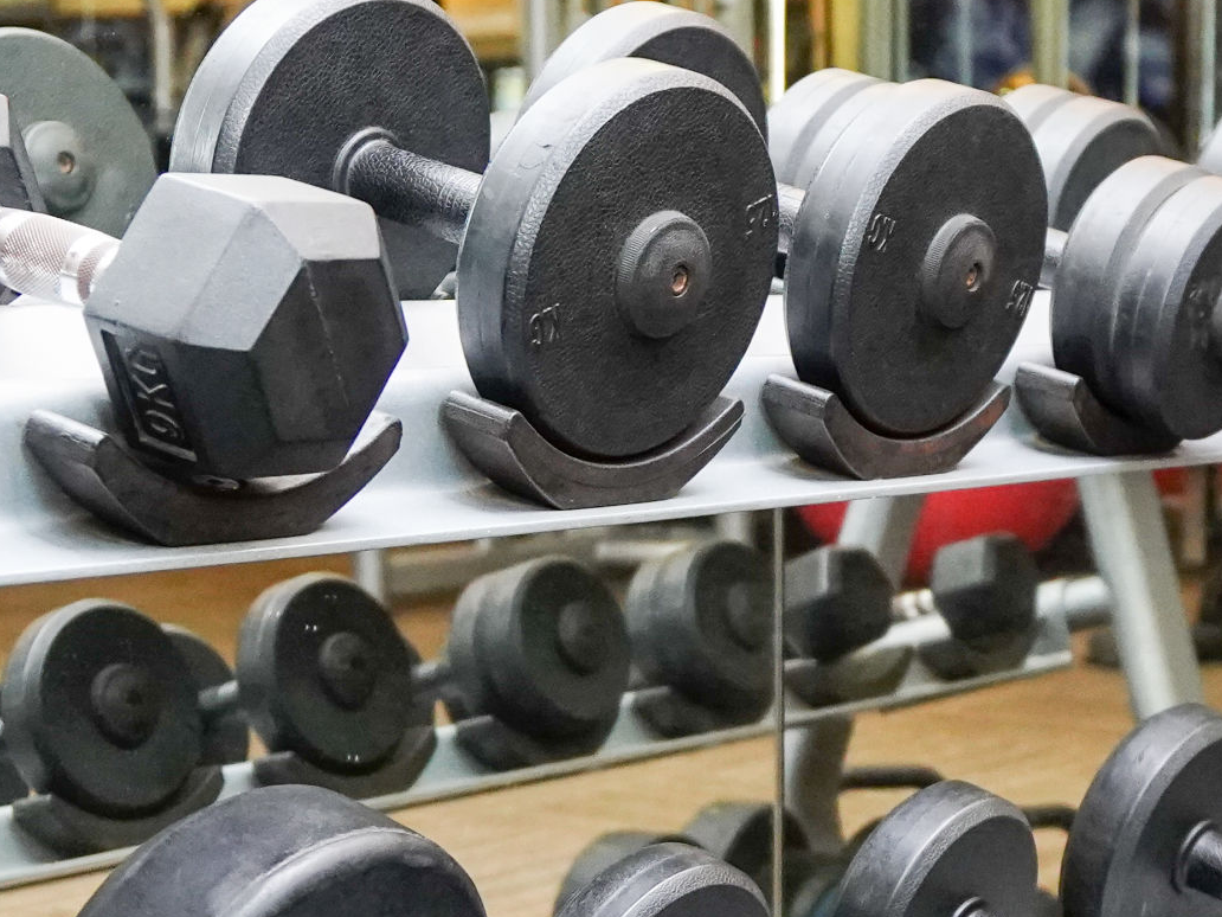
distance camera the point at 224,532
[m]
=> Its depth is about 1.200 meters.
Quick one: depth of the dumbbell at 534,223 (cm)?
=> 123.8 centimeters.
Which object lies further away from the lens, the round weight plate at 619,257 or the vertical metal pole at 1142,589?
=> I think the vertical metal pole.
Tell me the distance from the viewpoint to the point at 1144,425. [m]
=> Roughly 1.547 meters.
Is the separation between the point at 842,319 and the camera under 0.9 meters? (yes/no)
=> no
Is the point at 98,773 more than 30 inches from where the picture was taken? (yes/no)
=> yes
